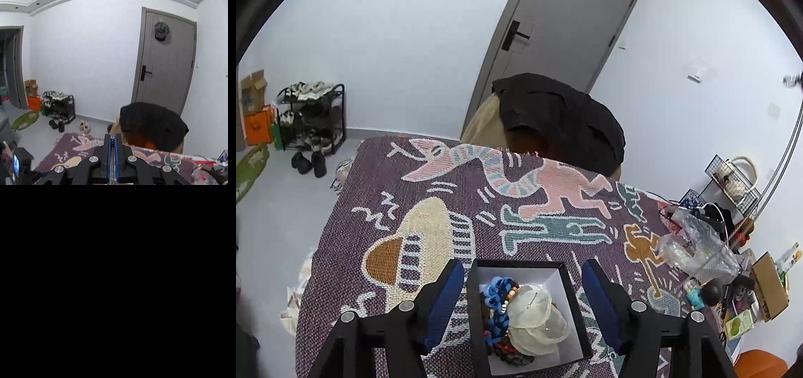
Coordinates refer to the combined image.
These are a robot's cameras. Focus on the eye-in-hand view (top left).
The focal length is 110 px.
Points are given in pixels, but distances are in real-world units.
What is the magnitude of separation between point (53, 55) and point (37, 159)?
177.7 cm

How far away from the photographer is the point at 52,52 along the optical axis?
1802 mm

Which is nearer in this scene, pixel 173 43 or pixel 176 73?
pixel 173 43

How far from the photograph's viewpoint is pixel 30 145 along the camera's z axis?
47.18 inches

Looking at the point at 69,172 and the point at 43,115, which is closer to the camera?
the point at 69,172

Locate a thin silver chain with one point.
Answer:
(113, 167)

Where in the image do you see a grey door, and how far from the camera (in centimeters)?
(164,65), 149.3 centimeters

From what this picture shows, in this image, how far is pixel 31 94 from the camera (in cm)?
204.7

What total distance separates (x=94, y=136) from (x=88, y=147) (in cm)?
121.3

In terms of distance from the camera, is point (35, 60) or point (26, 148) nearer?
point (26, 148)

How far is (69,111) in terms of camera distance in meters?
1.90

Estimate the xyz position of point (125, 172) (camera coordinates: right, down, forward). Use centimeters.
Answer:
(0.8, 5.4, 6.1)

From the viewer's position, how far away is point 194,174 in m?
0.30

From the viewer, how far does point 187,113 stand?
4.594ft

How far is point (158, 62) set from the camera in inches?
59.14

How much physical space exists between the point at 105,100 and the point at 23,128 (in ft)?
5.52

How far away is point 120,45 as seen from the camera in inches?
61.56

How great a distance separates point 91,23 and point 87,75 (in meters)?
0.89

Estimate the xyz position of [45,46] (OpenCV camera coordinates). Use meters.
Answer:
(-1.330, -0.968, 1.787)
